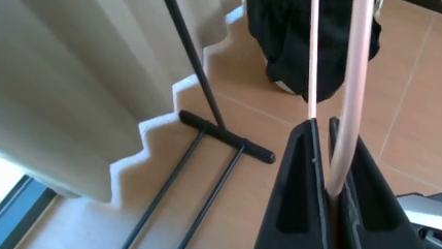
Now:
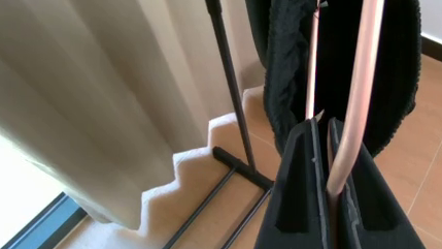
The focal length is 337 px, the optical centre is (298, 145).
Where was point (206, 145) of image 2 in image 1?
[172, 110]
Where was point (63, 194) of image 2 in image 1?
[26, 177]
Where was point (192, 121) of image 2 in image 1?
[154, 88]
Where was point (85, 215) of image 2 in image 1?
[54, 194]
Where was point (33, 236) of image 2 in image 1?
[1, 223]
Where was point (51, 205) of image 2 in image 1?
[16, 188]
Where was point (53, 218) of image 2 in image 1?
[19, 203]
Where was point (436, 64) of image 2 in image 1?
[398, 3]
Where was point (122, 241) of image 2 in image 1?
[96, 214]
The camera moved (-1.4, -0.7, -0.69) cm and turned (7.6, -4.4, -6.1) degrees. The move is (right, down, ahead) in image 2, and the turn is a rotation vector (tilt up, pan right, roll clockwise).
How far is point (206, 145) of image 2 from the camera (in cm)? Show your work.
Match in image 1: (172, 110)
Lens distortion: small
Corrected for the turn = (172, 110) rotated by (-7.6, 4.4, 6.1) degrees = (203, 144)
Disparity in x = 203 - 206 = -3 px, too small to triangulate
Depth by eye: about 128.8 cm
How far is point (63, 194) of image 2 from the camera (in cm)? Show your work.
Match in image 1: (26, 177)
Lens distortion: small
Corrected for the turn = (26, 177) rotated by (-7.6, 4.4, 6.1) degrees = (59, 193)
Disparity in x = 59 - 63 = -4 px, too small to triangulate
Depth by eye: about 117.6 cm
